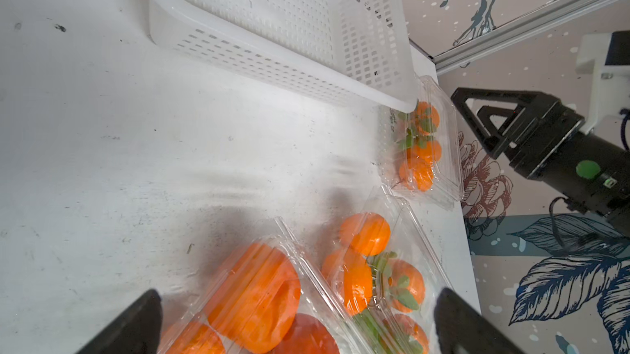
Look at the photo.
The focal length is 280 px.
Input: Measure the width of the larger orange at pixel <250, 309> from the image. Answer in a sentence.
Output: The real width of the larger orange at pixel <250, 309> is roughly 2.5 inches.
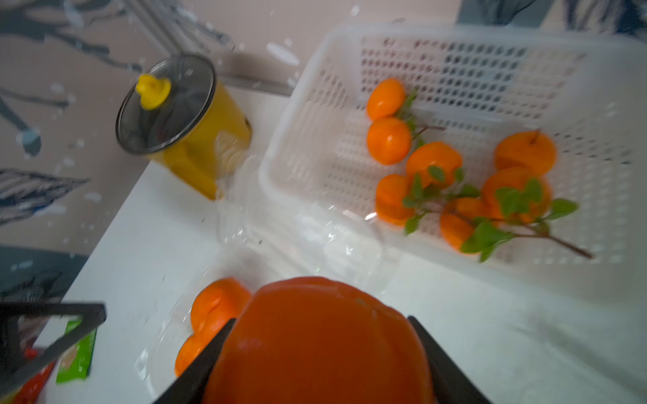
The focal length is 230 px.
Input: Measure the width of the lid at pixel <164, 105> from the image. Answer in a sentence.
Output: The real width of the lid at pixel <164, 105> is roughly 3.7 inches.
